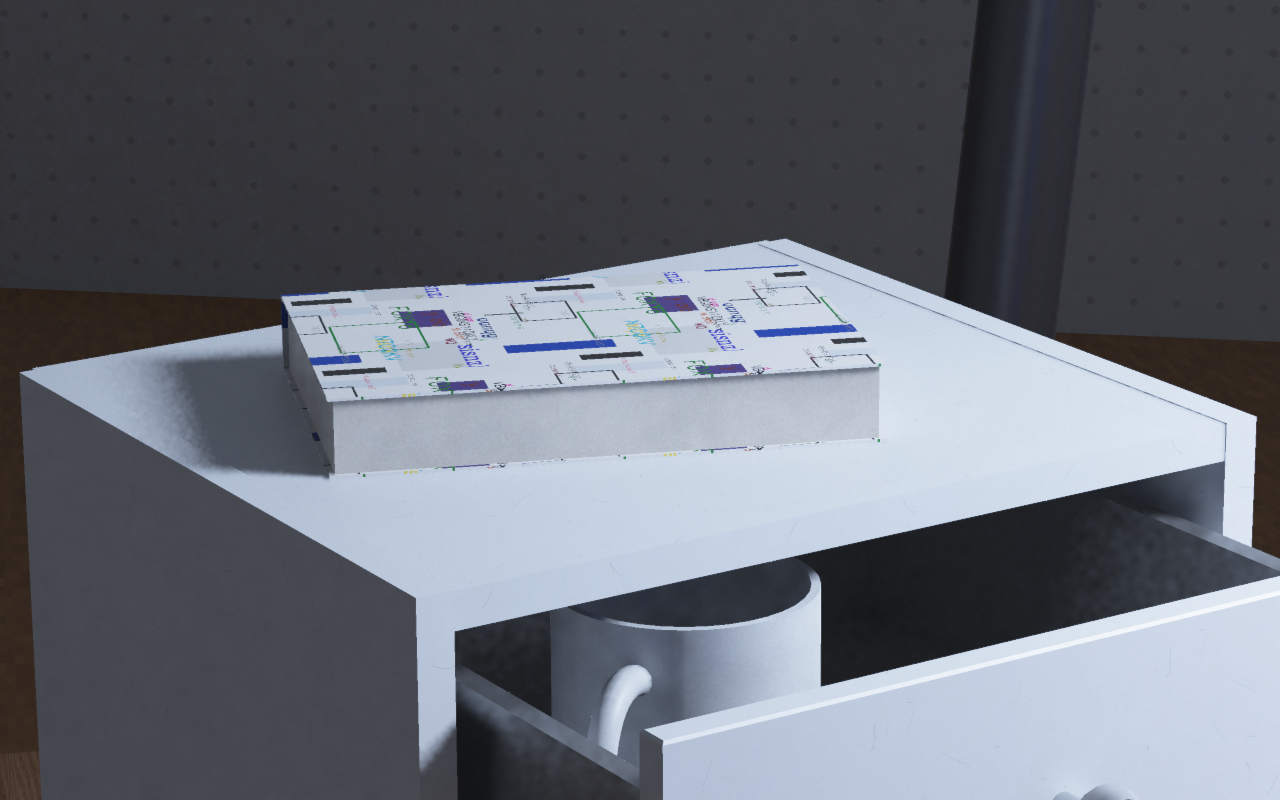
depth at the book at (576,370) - 1.38m.
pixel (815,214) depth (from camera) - 5.38m.
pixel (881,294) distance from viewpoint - 1.56m.
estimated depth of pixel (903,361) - 1.48m.
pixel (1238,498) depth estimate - 1.42m.
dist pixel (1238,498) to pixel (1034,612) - 0.10m.
